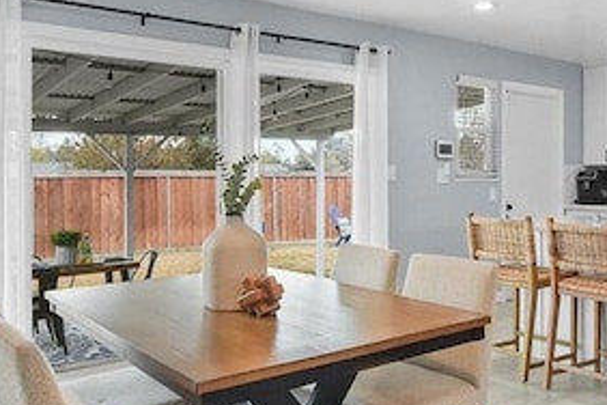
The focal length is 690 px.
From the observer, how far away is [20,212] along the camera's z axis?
413 cm

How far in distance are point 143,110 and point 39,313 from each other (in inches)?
59.5

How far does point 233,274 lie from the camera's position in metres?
2.39

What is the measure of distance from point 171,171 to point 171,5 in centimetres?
129

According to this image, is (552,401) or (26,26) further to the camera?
(26,26)

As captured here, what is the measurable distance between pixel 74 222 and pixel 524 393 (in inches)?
126

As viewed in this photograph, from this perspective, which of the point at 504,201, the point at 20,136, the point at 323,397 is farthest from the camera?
the point at 504,201

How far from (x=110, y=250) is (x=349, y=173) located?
72.5 inches

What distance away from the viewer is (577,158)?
688 centimetres

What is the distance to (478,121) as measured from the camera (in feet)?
20.6

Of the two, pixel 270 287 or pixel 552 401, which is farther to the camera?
pixel 552 401

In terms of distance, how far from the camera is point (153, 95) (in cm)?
520

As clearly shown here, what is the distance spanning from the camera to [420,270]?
2726 mm

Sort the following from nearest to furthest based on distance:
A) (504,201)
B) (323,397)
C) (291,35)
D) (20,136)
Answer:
(323,397) → (20,136) → (291,35) → (504,201)

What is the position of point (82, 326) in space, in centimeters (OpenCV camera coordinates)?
(-67, 38, 238)

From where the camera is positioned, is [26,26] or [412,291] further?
[26,26]

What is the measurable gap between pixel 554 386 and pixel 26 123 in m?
3.27

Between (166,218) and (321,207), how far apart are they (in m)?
1.18

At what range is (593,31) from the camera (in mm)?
5328

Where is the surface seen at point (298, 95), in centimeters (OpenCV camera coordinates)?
(-2, -84, 552)

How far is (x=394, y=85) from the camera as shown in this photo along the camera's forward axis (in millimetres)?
5608

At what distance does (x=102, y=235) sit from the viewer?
5317 mm

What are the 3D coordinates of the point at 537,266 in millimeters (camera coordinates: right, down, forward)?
(1358, 375, 3891)
